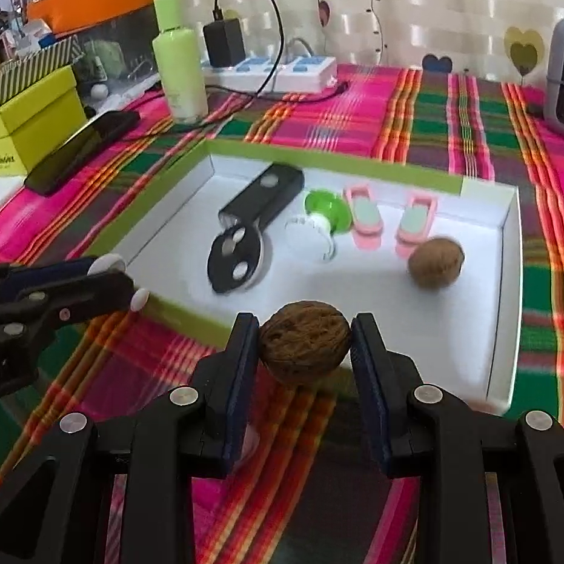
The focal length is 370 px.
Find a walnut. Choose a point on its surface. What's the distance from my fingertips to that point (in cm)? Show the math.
Where the fingertips would meet: pixel (304, 333), depth ~ 12.9 cm
Walnut: pixel (305, 350), depth ~ 10.5 cm
Ahead = object depth - fingertip depth = 10.5 - 12.9 = -2.4 cm
Right of the fingertips ~ 0.0 cm
Down from the fingertips ~ -0.2 cm
Distance = sqrt(ahead**2 + right**2 + down**2) = sqrt((-2.4)**2 + 0.0**2 + (-0.2)**2) = 2.4 cm
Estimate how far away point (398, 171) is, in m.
0.238
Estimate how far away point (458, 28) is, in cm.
44.0
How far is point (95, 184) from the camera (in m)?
0.335
